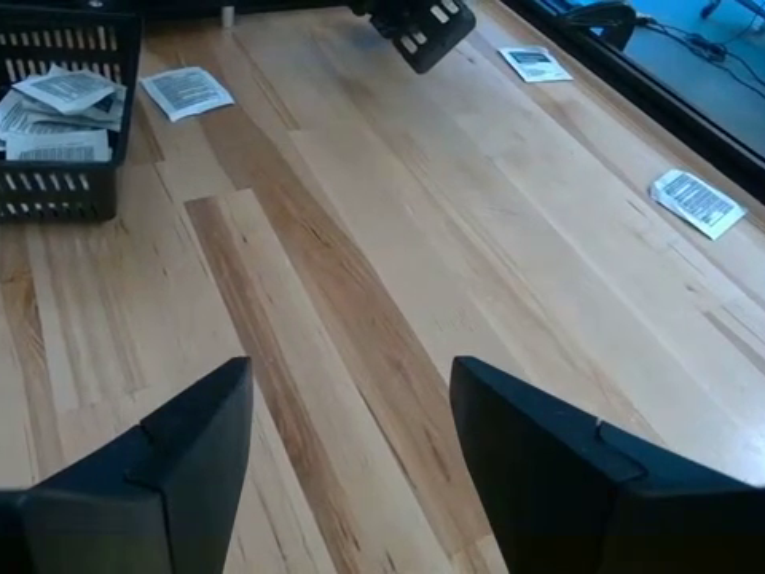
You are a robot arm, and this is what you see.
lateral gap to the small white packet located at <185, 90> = 0.106 m to the left
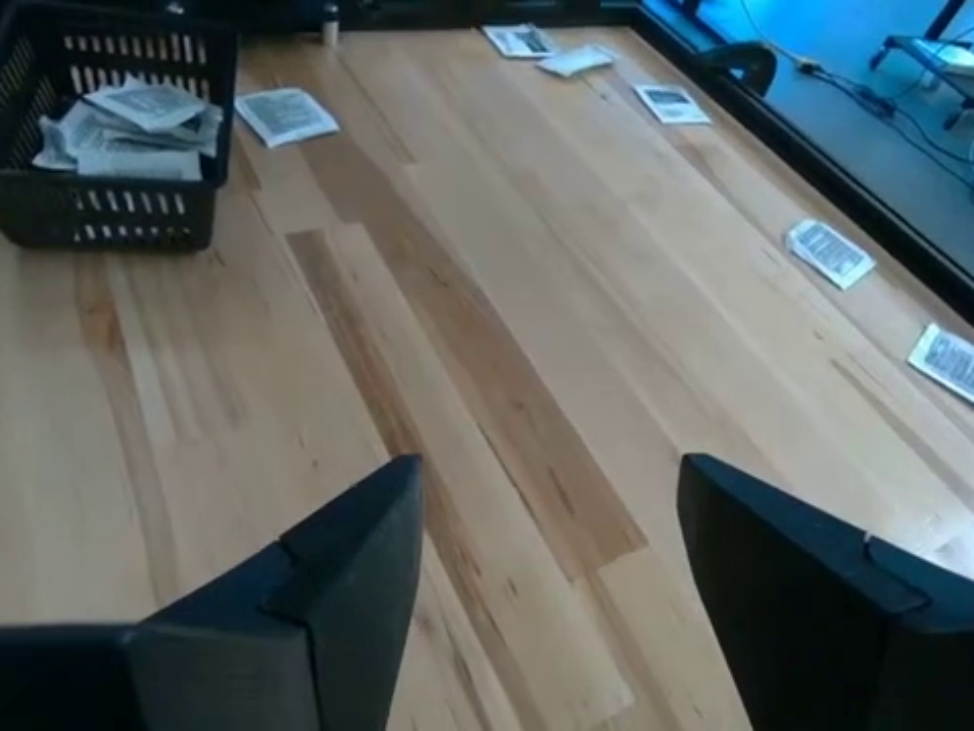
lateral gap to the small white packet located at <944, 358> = 0.271 m to the right
